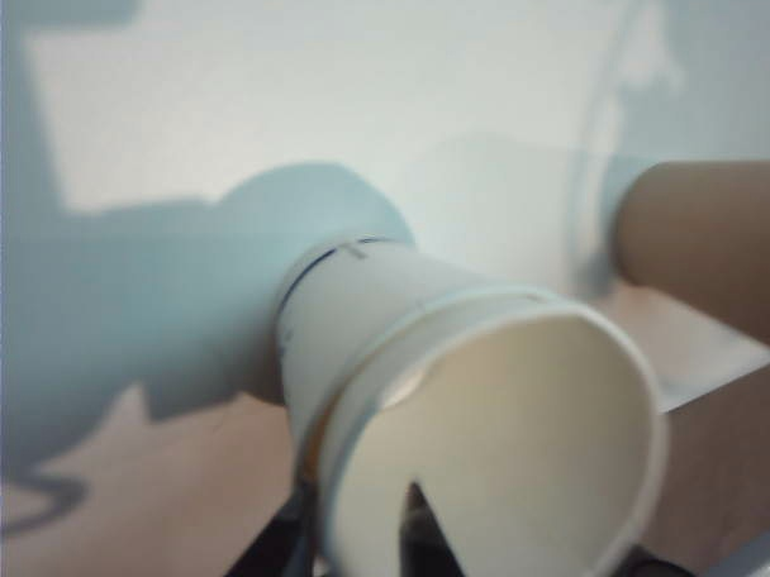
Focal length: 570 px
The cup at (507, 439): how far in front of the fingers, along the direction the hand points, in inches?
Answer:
2.2
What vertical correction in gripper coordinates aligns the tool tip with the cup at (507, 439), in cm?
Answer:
4.0 down
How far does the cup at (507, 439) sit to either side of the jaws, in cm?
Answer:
3.4 right
